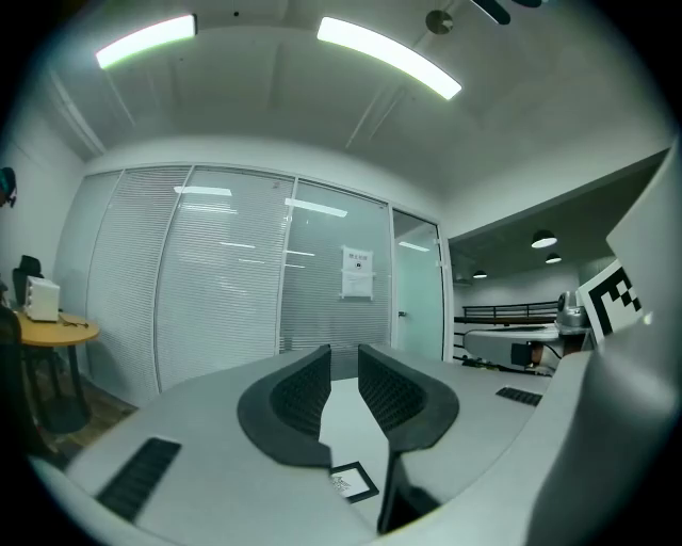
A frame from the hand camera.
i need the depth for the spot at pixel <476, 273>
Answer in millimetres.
From the viewpoint of this photo, the spot at pixel <476, 273> is 5425mm away.
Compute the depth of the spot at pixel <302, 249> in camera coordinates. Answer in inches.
The z-distance from the camera to the spot at pixel <302, 249> is 56.5in.
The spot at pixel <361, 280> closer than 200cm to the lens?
yes
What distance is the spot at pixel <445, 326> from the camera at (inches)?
Looking through the camera, the spot at pixel <445, 326> is about 78.6in away.
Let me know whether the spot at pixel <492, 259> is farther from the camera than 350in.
no
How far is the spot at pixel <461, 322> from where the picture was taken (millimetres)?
Looking through the camera, the spot at pixel <461, 322> is about 1986mm away.
